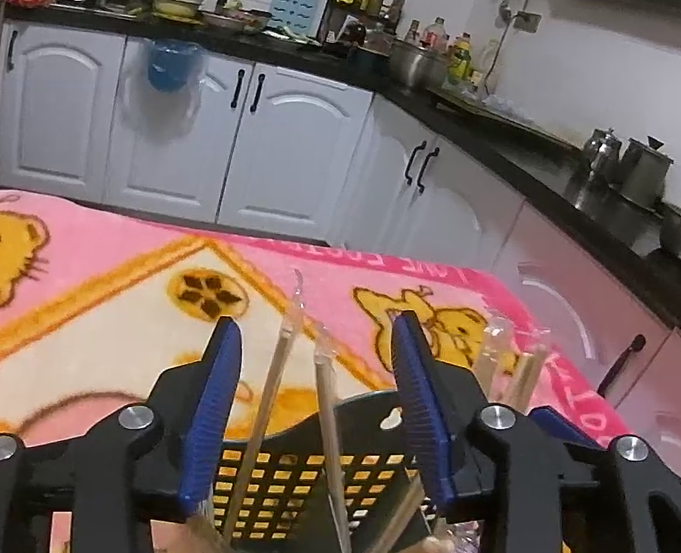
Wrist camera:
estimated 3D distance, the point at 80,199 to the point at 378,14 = 140cm
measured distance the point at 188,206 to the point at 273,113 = 44cm
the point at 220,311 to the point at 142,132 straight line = 111cm
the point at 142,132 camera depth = 133cm
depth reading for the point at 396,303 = 60cm
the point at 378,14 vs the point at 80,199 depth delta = 33cm
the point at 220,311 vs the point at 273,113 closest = the point at 220,311
